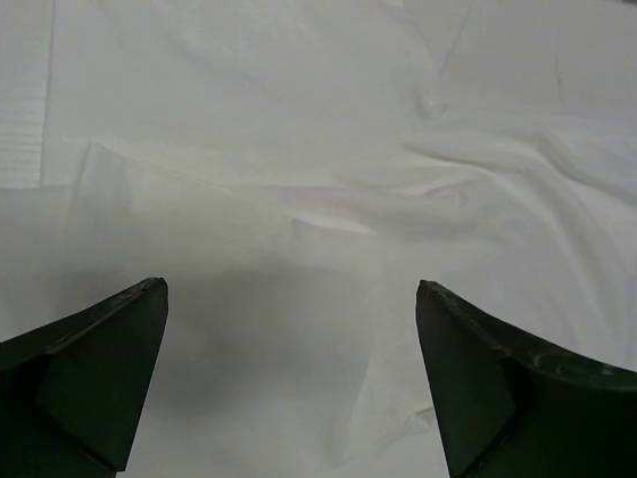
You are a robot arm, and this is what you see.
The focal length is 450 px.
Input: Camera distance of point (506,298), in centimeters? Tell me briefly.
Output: The estimated depth of point (506,298) from the camera is 33.3cm.
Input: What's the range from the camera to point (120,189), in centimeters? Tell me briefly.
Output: Point (120,189) lies at roughly 23.4cm from the camera.
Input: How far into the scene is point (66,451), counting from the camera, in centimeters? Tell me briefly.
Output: The distance from the camera to point (66,451) is 8.8cm.
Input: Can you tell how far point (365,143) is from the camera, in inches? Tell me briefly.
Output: From the viewpoint of this photo, point (365,143) is 11.0in away.
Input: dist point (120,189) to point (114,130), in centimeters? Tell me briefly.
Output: The estimated distance from point (114,130) to point (120,189) is 3.1cm.
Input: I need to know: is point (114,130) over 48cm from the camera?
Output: No.
